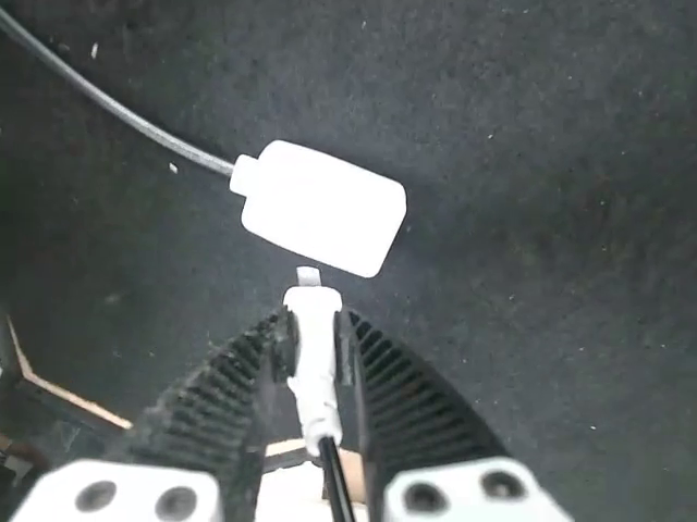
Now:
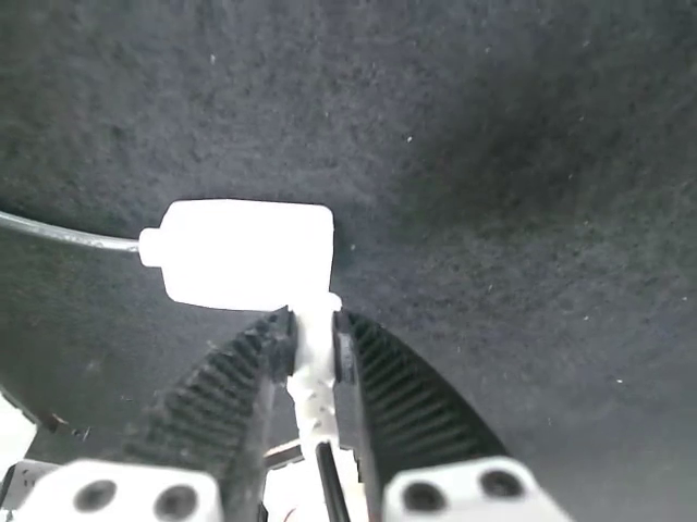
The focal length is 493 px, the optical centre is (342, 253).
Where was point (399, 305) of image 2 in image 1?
[427, 297]
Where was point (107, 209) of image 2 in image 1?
[208, 134]
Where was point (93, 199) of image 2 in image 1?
[200, 121]
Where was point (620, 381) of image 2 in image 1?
[593, 427]
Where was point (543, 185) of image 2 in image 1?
[583, 204]
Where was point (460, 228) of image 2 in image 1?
[505, 229]
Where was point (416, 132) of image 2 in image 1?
[498, 132]
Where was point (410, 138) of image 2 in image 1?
[491, 135]
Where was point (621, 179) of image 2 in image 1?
[642, 214]
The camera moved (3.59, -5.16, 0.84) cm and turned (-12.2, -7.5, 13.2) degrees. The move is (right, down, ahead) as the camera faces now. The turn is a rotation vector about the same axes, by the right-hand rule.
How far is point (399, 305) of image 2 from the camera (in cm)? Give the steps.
Match in image 1: (427, 297)
Lens distortion: small
Without the rotation = (427, 297) rotated by (12.2, 7.5, -13.2) degrees = (492, 163)
Shift in y = 163 - 305 = -142 px
Pixels from centre = 163 - 253 = -90 px
Depth = (focal length · move down - pixels from centre · move ahead) / shift = (493 · (-5.16) - (-90) · 0.84) / (-142) = (-2543.88 - (-75.6)) / (-142) = -2468.28 / (-142) = 17.4 cm
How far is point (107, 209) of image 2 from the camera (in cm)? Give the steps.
Match in image 1: (208, 134)
Lens distortion: small
Without the rotation = (208, 134) rotated by (12.2, 7.5, -13.2) degrees = (231, 51)
Shift in y = 51 - 209 = -158 px
Pixels from centre = 51 - 253 = -202 px
Depth = (focal length · move down - pixels from centre · move ahead) / shift = (493 · (-5.16) - (-202) · 0.84) / (-158) = (-2543.88 - (-169.68)) / (-158) = -2374.2 / (-158) = 15.0 cm
